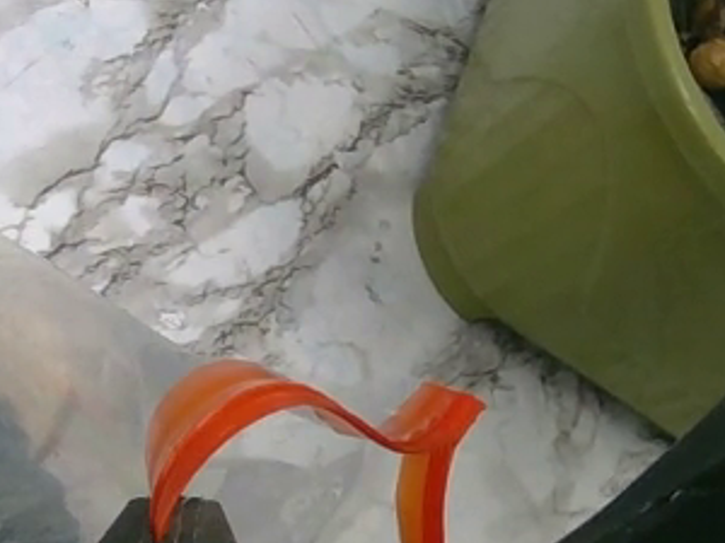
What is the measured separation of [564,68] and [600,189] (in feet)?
0.151

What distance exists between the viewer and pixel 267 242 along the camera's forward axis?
45.2 cm

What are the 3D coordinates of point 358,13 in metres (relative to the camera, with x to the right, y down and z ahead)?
(-0.004, -0.124, 0.529)

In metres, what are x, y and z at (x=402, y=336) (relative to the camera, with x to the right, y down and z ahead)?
(0.016, 0.030, 0.473)

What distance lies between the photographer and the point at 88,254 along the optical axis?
15.88 inches

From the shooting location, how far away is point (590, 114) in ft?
1.270

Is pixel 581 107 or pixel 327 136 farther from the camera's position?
pixel 327 136

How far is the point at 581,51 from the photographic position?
0.395 m

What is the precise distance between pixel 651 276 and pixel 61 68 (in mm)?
246

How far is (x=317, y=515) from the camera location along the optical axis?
0.406 metres

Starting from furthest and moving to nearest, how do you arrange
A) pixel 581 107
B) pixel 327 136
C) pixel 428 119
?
pixel 428 119 > pixel 327 136 > pixel 581 107

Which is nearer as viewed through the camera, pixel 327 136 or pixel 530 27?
pixel 530 27

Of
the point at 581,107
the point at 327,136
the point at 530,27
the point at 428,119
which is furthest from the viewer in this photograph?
the point at 428,119

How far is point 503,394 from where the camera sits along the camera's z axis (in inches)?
19.38

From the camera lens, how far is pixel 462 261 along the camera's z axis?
46.5 cm

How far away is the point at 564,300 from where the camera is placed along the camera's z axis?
0.444 metres

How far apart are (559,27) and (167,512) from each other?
1.076 ft

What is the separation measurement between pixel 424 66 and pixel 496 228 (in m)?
0.131

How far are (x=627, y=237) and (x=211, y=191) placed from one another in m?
0.167

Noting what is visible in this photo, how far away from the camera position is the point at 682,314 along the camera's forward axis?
41.8 centimetres

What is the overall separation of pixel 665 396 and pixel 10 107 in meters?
0.302

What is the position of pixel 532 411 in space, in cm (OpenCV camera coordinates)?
(7.7, 6.6, 49.8)

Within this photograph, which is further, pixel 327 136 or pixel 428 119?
pixel 428 119
